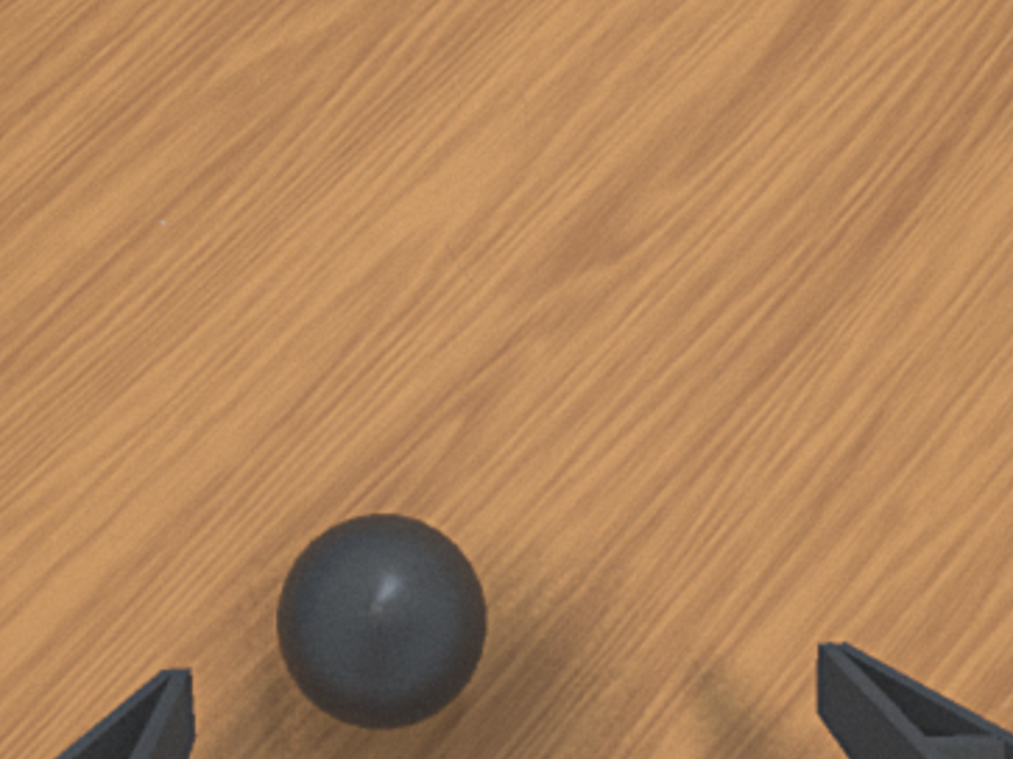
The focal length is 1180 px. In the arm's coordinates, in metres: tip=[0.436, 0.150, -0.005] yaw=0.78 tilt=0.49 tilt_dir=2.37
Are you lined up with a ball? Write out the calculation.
Ball: at (380, 620)
Going straight down, the gripper lands at: (481, 715)
Error right in the picture ≈ -0.018 m
Error up in the picture ≈ 0.015 m
Picture right, in the arm's axes = (cos(yaw), sin(yaw)) = (cos(0.78), sin(0.78)) = (0.711, 0.703)
Picture up, in the arm's axes = (-sin(yaw), cos(yaw)) = (-0.703, 0.711)
Move = error right * picture right + error up * picture up = -0.018 * (0.711, 0.703) + 0.015 * (-0.703, 0.711) = (-0.023, -0.002) m
New position = tip + move = (0.436, 0.150) + (-0.023, -0.002) = (0.413, 0.148) m
Distance to move = sqrt((-0.023)^2 + (-0.002)^2) = 0.023 m
Lined up (within 0.02 m)? 0.023 >= 0.02, so no
